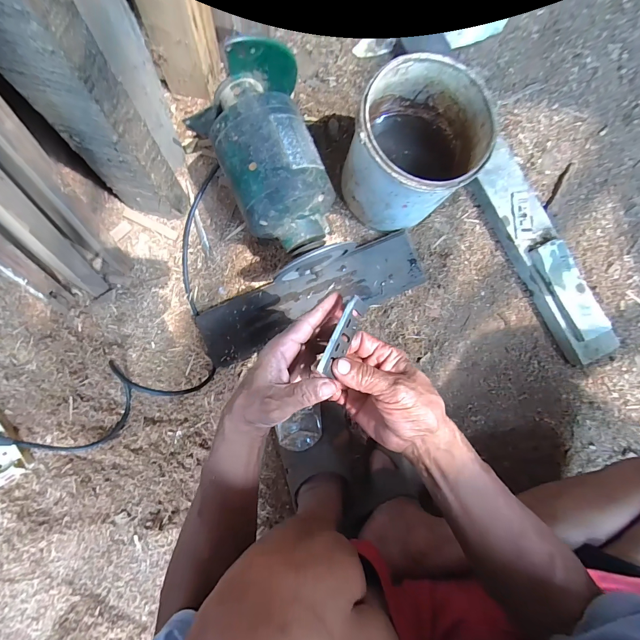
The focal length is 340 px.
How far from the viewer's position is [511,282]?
2.001ft

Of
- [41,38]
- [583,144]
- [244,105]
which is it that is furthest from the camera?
[583,144]

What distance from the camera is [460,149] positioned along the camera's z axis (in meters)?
0.51

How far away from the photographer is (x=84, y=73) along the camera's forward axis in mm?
335

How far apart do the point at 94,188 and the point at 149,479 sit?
0.51 meters

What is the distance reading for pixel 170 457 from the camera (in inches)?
22.51

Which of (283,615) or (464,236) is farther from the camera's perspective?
(464,236)

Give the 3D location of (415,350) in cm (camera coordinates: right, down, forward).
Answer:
(16.4, 5.2, 58.0)

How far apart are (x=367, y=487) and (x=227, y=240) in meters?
0.47

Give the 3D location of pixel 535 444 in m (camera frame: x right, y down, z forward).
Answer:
(0.379, 0.219, 0.595)

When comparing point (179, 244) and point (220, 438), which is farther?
point (179, 244)

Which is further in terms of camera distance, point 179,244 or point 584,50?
point 584,50

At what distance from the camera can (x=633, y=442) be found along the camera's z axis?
60.3 centimetres

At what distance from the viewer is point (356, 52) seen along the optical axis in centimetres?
62.4

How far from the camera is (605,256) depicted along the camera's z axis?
624 mm

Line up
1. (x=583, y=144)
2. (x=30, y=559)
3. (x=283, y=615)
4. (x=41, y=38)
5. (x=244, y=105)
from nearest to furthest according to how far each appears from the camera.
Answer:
(x=283, y=615), (x=41, y=38), (x=244, y=105), (x=30, y=559), (x=583, y=144)

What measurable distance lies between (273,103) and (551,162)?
537 millimetres

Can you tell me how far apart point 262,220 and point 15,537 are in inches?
23.63

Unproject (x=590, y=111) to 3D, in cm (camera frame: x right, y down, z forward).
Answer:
(51.8, -39.9, 64.8)

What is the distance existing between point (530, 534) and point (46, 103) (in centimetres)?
66.7

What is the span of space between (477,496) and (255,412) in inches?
8.62

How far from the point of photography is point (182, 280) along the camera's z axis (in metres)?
0.59

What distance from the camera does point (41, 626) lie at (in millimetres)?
522
